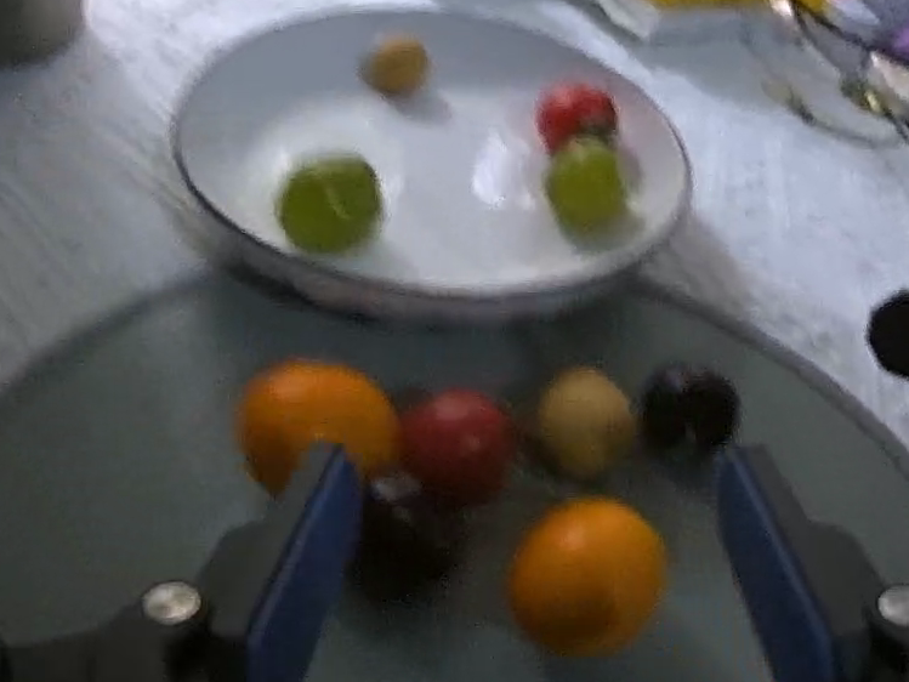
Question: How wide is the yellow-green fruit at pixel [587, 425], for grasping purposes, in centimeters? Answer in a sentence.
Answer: My estimate is 2.6 cm.

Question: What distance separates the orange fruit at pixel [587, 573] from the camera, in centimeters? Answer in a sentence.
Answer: It's 14.3 cm away.

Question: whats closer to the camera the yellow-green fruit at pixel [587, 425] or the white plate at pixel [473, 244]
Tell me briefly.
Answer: The yellow-green fruit, I think.

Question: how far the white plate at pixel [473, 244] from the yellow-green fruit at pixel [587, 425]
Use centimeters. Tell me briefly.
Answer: Best guess: 8.4 cm.

